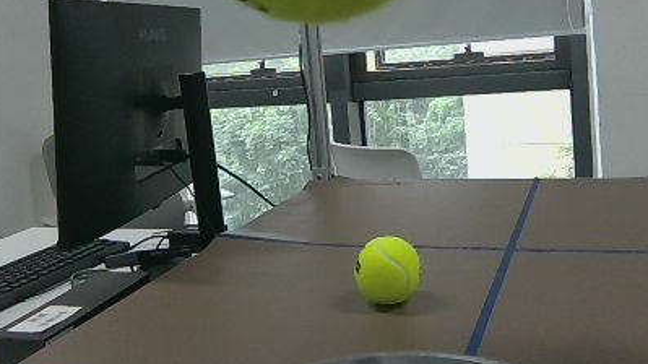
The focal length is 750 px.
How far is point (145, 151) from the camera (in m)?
1.140
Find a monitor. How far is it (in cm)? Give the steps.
Pixel: (133, 137)
Opposite edges: (131, 4), (140, 215)
Apparent span = sqrt((140 - 131)**2 + (215 - 4)**2) = 211 px
Physical span ~ 31.2 cm
Distance = focal length * physical span / apparent span = 750 * 31.2 / 211 = 110.9 cm
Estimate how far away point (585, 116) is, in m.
2.453
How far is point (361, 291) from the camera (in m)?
0.768
